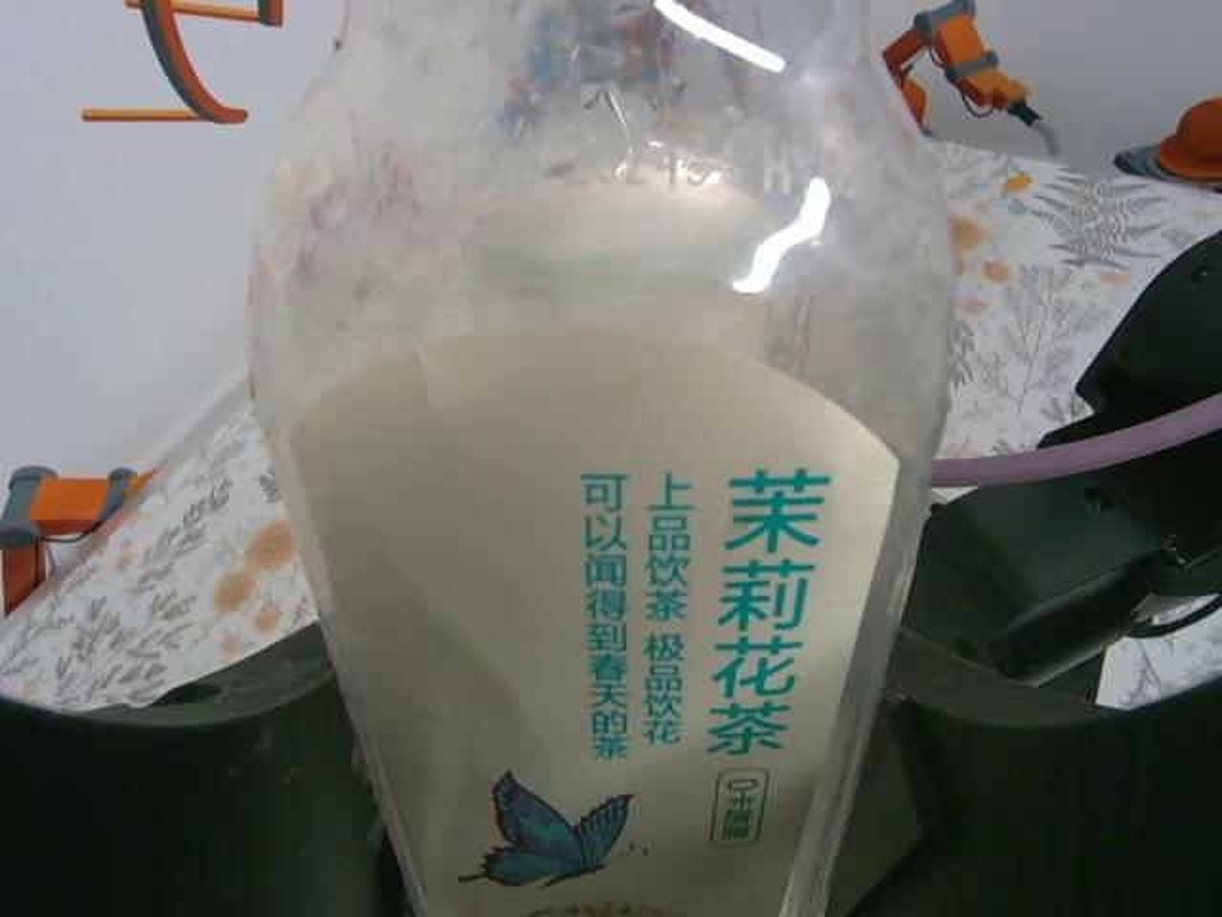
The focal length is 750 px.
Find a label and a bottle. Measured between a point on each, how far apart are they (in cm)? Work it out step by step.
Label: pixel (592, 568), depth ≈ 6.6 cm
Bottle: pixel (600, 276), depth ≈ 5.8 cm
Gap across the image ≈ 2.4 cm
Depth gap = 6.6 - 5.8 = 0.8 cm
Distance = sqrt(gap across the image^2 + depth gap^2) = sqrt(2.4^2 + 0.8^2) = 2.5 cm
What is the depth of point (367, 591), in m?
0.071
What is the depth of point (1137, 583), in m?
0.210
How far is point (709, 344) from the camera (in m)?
0.058
